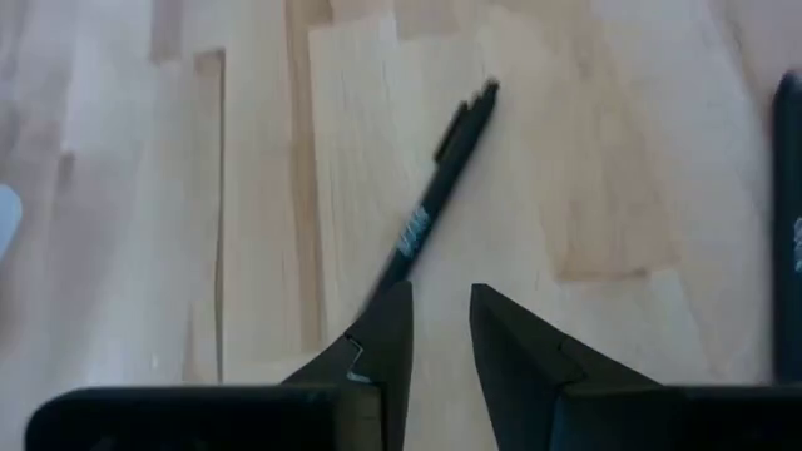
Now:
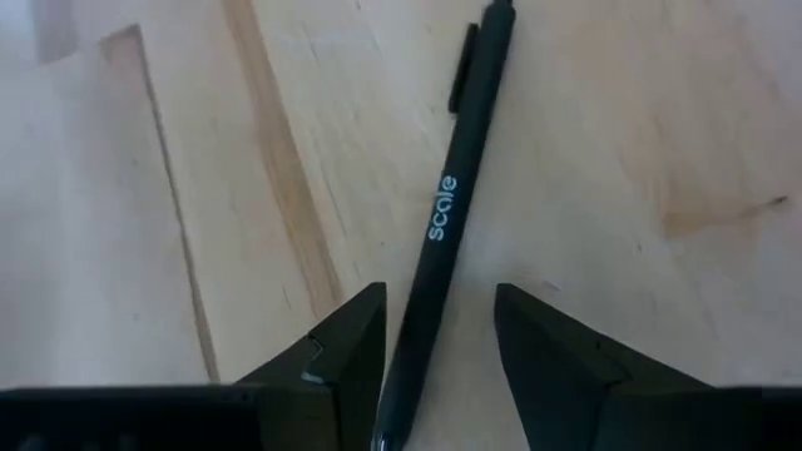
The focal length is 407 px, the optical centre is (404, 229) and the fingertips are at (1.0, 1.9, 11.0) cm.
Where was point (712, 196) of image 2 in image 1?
[597, 260]
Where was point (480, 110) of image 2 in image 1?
[454, 166]
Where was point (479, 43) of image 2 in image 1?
[465, 119]
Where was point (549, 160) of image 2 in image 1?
[491, 210]
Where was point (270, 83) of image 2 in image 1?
[308, 116]
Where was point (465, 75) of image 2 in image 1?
[449, 139]
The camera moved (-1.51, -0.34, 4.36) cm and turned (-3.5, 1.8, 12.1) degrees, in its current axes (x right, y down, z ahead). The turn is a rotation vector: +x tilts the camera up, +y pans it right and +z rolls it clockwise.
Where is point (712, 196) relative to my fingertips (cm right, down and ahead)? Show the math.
In image 1: (597, 260)
Lens distortion: small
Corrected for the turn = (597, 260) rotated by (3.5, -1.8, -12.1) degrees = (581, 196)
Parallax in x = 581 - 712 = -131 px
Pixels from centre = 581 - 404 = 177 px
Depth = (focal length * move right - pixels from centre * move ahead) / parallax = (407 * (-1.51) - 177 * 4.36) / (-131) = (-614.57 - 771.72) / (-131) = -1386.29 / (-131) = 10.6 cm
Right of the camera = (x - centre x) * depth / focal length = (712 - 404) * 10.6 / 407 = 8.0 cm
Down from the camera = (y - centre y) * depth / focal length = (196 - 229) * 10.6 / 407 = -0.9 cm
Offset = (right, down, depth) - fingertips = (8.0, -0.9, 10.6) - (1.0, 1.9, 11.0) = (7.0, -2.8, -0.4) cm
Would the fingertips close on that exact spot? no
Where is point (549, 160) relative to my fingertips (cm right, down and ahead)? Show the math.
In image 1: (491, 210)
Lens distortion: small
Corrected for the turn = (491, 210) rotated by (3.5, -1.8, -12.1) degrees = (470, 169)
Parallax in x = 470 - 549 = -79 px
Pixels from centre = 470 - 404 = 66 px
Depth = (focal length * move right - pixels from centre * move ahead) / parallax = (407 * (-1.51) - 66 * 4.36) / (-79) = (-614.57 - 287.76) / (-79) = -902.33 / (-79) = 11.4 cm
Right of the camera = (x - centre x) * depth / focal length = (549 - 404) * 11.4 / 407 = 4.1 cm
Down from the camera = (y - centre y) * depth / focal length = (160 - 229) * 11.4 / 407 = -1.9 cm
Offset = (right, down, depth) - fingertips = (4.1, -1.9, 11.4) - (1.0, 1.9, 11.0) = (3.1, -3.8, 0.4) cm
Would the fingertips close on that exact spot? no
